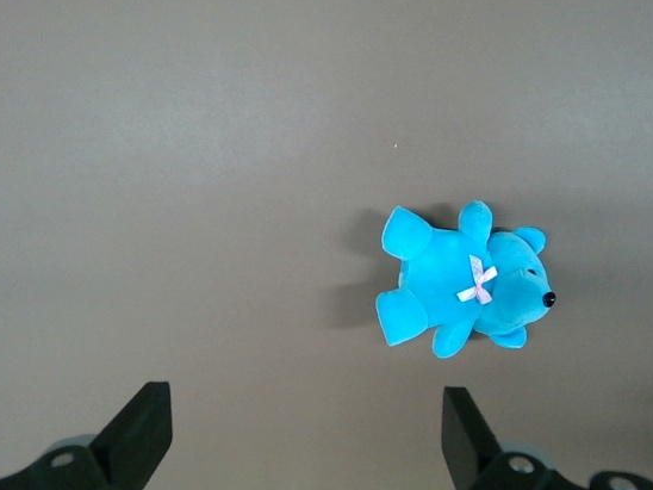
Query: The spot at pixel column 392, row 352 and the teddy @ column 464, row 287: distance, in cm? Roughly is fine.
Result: 14
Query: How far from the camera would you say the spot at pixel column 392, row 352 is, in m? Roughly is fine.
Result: 0.59
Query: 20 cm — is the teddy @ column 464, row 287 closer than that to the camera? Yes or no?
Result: No
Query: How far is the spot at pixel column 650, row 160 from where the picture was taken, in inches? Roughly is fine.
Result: 20
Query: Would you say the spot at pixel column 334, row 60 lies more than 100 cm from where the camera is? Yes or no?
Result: No
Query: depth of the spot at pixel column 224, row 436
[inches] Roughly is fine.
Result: 24
